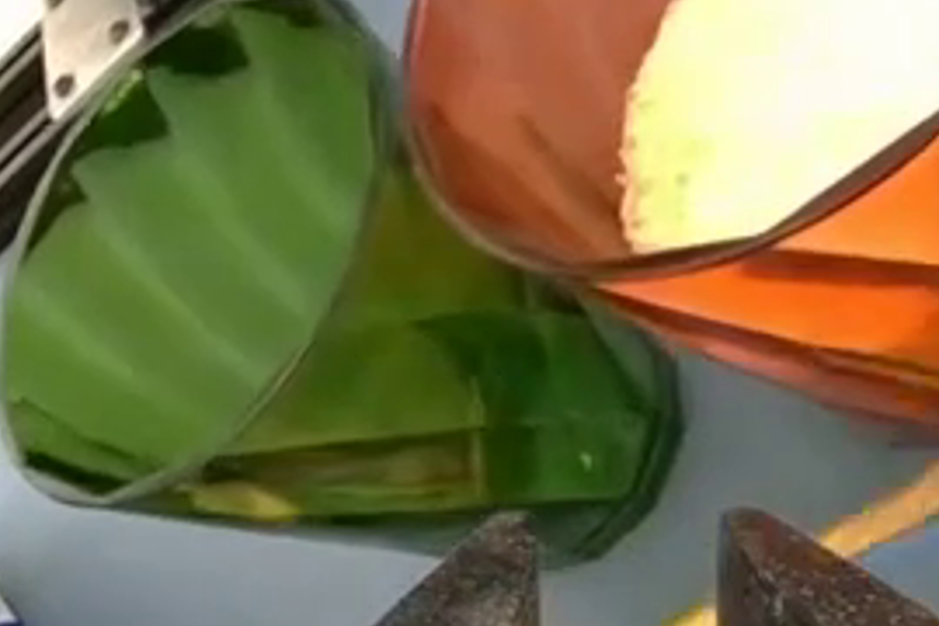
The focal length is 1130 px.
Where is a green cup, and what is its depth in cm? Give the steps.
Pixel: (453, 377)
Opposite edges: (320, 528), (382, 49)
Span in pixels = sqrt((382 - 320)**2 + (528 - 49)**2) = 483 px
True span ~ 7.1 cm
Depth = focal length * true span / span in pixels = 1130 * 7.1 / 483 = 16.6 cm
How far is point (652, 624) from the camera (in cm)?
22.3
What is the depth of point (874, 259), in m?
0.123
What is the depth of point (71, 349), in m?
0.187
